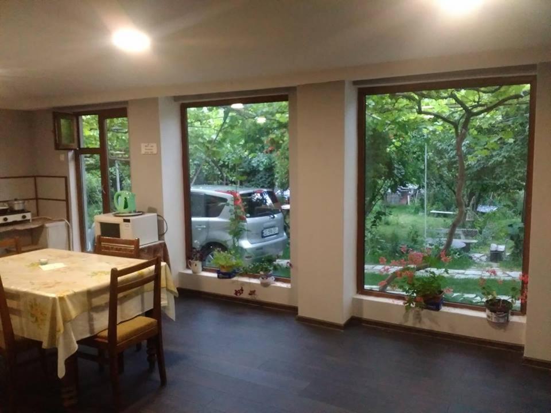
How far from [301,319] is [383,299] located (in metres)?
0.78

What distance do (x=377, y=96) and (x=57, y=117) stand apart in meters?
3.78

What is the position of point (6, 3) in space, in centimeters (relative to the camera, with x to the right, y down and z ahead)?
(-125, -94, 209)

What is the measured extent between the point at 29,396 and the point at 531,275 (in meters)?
3.56

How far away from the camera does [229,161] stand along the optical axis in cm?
489

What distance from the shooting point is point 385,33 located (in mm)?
2645

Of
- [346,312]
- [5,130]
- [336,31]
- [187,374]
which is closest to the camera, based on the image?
[336,31]

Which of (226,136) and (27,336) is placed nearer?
(27,336)

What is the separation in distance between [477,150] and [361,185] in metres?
1.01

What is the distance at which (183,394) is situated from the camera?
2941mm

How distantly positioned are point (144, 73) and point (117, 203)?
1.59m

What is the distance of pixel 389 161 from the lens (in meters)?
4.07

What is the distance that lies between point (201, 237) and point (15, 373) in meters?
2.66

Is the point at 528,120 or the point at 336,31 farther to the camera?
the point at 528,120

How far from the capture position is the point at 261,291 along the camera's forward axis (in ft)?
15.3

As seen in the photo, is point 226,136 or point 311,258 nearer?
point 311,258

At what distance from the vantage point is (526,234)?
3537 mm

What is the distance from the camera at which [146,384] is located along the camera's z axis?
10.1 feet

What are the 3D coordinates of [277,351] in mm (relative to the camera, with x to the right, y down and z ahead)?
(16, 1155, 3588)

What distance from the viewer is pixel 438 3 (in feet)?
7.02

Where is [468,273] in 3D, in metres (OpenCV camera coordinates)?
(1.64, 0.57, 3.82)

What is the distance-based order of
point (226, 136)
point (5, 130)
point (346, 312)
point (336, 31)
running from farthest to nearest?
point (5, 130) > point (226, 136) > point (346, 312) > point (336, 31)

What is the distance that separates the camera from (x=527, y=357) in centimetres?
332
